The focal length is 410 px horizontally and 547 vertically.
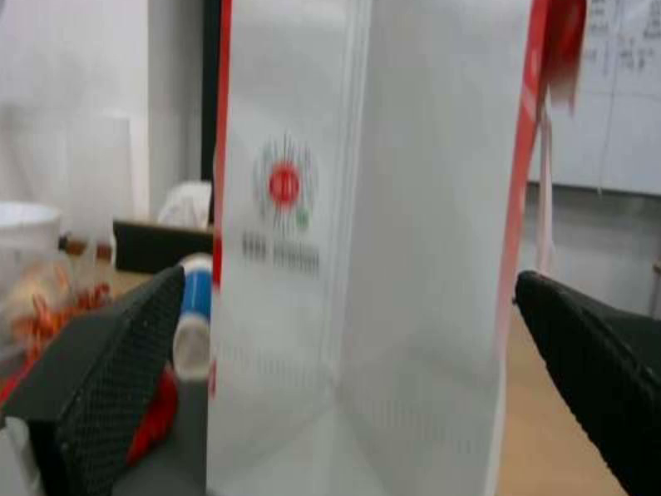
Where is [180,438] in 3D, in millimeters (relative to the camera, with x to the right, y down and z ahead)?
(-136, 129, 351)

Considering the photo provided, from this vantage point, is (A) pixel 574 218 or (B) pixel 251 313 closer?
(B) pixel 251 313

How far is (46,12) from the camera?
804 mm

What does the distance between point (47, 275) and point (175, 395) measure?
283mm

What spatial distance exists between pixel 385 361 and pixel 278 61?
142 mm

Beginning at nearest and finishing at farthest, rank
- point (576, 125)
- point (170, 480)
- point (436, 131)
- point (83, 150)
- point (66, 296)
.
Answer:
point (436, 131), point (170, 480), point (66, 296), point (83, 150), point (576, 125)

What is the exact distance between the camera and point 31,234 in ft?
1.911

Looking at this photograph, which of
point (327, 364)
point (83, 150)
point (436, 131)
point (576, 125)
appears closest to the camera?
point (436, 131)

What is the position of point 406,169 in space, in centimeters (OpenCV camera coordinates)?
(3.7, -2.9, 20.6)

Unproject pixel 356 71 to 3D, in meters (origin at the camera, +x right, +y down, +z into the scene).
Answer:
(0.013, -0.071, 0.220)

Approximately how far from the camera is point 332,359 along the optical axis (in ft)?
0.791

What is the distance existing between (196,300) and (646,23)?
2.715 m

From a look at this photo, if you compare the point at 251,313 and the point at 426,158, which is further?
the point at 251,313

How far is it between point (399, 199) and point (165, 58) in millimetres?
813

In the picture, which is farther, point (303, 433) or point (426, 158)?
point (303, 433)

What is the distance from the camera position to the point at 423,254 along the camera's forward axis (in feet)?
0.666

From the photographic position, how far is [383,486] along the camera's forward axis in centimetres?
23.2

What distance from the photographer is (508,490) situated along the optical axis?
332mm

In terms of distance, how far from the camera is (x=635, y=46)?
2.250 meters

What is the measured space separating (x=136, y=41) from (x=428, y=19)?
778mm

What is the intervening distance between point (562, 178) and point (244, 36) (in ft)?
8.407

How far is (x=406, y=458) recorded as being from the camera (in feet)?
0.728

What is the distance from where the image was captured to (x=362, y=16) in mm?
216
